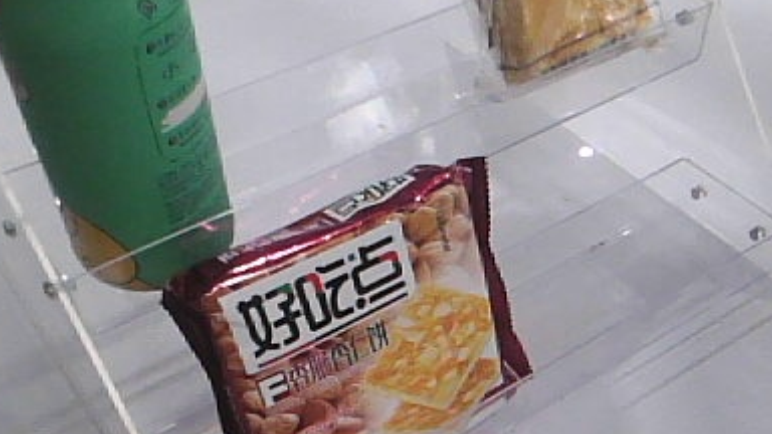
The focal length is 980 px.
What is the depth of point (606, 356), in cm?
51.0
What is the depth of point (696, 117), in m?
0.651
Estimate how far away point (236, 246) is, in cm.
39.1
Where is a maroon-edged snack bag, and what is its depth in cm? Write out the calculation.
Location: (352, 334)
Edges: (217, 401), (496, 272)
Size in the image = sqrt((496 - 217)^2 + (401 - 272)^2) = 307 px
True size: about 13.4 cm
Depth = focal length * true size / size in the image = 980 * 13.4 / 307 = 42.8 cm
